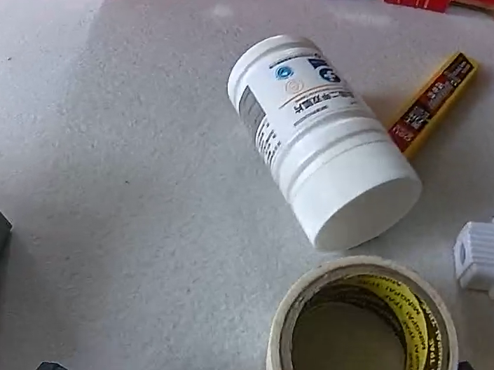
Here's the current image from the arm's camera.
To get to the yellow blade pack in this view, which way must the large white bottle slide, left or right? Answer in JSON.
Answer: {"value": "right"}
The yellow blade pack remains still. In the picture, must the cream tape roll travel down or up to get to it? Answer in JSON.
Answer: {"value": "up"}
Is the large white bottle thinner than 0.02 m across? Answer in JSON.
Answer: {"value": false}
